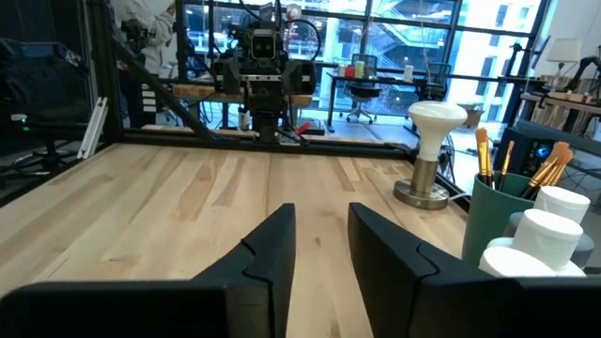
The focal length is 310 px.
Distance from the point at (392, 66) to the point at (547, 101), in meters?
Roughly 1.90 meters

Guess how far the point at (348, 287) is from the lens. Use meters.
Roughly 0.34 meters

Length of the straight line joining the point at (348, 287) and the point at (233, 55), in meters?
Roughly 0.45 meters

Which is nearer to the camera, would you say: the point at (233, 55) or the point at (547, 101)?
The point at (233, 55)

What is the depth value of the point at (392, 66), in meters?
Roughly 4.29 meters

